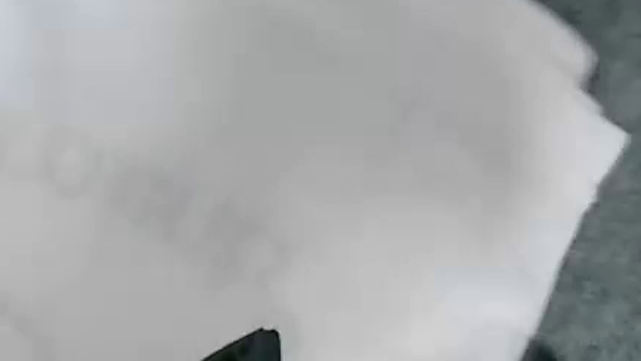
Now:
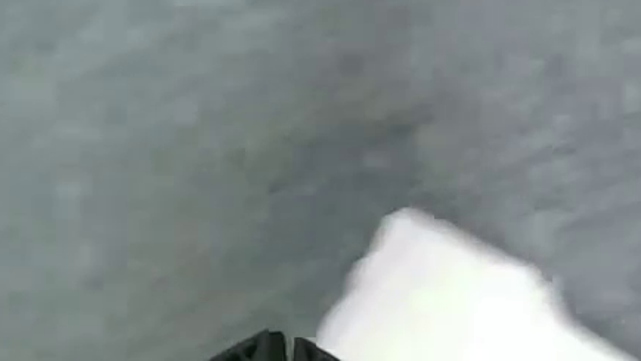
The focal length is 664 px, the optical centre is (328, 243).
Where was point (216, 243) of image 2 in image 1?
out of view
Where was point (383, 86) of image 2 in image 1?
out of view
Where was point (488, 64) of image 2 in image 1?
out of view
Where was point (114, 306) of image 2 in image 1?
out of view
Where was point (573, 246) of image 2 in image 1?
out of view
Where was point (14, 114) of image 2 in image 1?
out of view
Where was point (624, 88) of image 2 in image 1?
out of view
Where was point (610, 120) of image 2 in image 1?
out of view
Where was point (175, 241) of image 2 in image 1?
out of view
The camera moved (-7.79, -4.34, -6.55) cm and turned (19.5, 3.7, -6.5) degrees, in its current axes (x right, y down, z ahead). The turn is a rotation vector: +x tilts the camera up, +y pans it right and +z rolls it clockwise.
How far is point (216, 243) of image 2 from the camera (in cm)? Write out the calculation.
Match in image 1: out of view, so can't triangulate
Depth ≈ 21.4 cm
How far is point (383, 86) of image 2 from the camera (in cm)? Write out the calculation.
Match in image 1: out of view, so can't triangulate
Depth ≈ 23.3 cm
